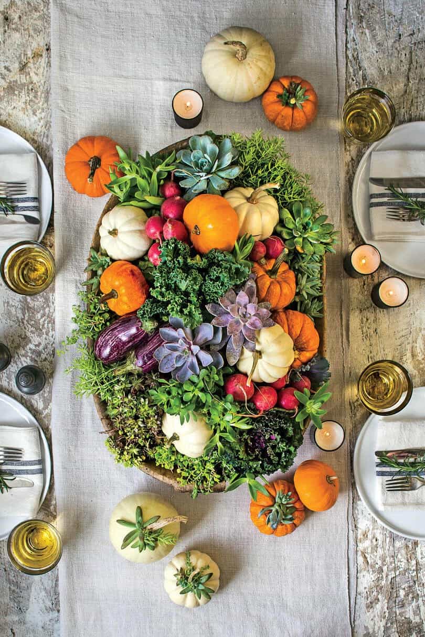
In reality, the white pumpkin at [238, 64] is 0.4 ft wide.
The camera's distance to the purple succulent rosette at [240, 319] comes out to 3.6 ft.
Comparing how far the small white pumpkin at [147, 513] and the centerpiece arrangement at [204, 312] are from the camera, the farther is the small white pumpkin.
